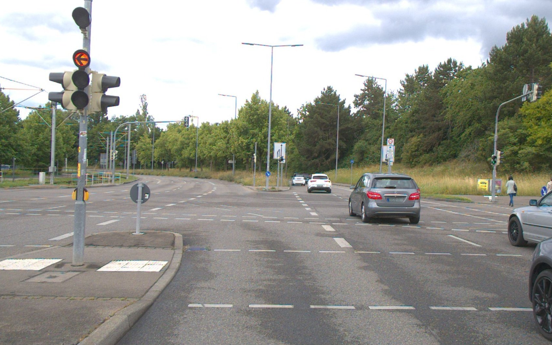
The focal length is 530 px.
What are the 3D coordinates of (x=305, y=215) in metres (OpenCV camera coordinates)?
(1.07, 1.47, 18.85)

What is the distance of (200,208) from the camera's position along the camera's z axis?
864 inches

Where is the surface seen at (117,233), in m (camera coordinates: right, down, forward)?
(-3.35, 1.24, 11.23)

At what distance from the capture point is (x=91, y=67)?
8.20 m

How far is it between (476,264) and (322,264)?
2.66 m

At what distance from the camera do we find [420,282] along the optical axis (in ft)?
24.3

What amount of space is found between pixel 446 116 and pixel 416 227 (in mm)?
51784

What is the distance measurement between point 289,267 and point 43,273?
11.9ft

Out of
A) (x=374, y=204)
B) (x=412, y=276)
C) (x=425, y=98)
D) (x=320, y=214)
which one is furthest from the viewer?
(x=425, y=98)

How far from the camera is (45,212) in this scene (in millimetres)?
18780

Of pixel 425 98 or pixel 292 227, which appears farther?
pixel 425 98

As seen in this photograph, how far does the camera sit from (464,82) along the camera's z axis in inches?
2295

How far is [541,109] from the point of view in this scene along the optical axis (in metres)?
48.6

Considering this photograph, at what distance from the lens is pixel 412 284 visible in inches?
289

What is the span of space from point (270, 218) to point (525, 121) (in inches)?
1616

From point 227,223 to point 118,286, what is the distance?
28.4ft

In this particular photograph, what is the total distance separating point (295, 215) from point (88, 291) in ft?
41.7

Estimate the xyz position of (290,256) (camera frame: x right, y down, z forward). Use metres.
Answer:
(0.27, 1.44, 9.48)

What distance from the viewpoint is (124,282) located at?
7008 millimetres

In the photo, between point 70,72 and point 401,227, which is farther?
point 401,227

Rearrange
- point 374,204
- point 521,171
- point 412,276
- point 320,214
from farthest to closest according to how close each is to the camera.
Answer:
point 521,171 → point 320,214 → point 374,204 → point 412,276

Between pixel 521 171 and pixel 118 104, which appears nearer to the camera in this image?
pixel 118 104

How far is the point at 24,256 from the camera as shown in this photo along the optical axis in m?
8.91
